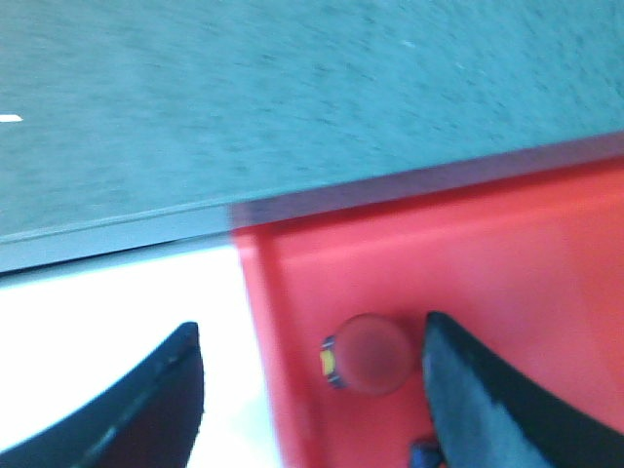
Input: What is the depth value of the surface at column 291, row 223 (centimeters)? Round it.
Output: That's 30 cm.
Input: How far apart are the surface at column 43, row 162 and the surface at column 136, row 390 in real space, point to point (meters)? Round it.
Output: Around 0.18 m.
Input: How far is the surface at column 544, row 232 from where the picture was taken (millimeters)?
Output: Looks like 312 mm.
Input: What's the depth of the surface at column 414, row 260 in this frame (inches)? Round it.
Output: Around 12 in.
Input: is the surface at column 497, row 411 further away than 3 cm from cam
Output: yep
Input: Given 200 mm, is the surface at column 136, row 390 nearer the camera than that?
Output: yep
